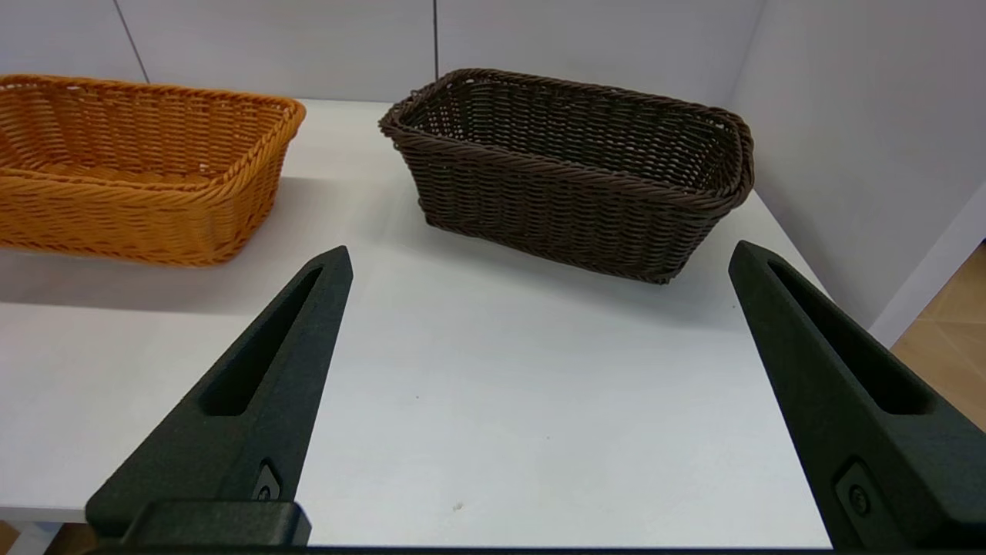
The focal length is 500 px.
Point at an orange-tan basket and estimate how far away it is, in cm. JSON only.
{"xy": [139, 215], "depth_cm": 36.6}
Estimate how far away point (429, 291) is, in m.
0.39
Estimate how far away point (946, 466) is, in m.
0.07
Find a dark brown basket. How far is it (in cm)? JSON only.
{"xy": [570, 193], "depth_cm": 36.3}
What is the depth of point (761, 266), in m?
0.11
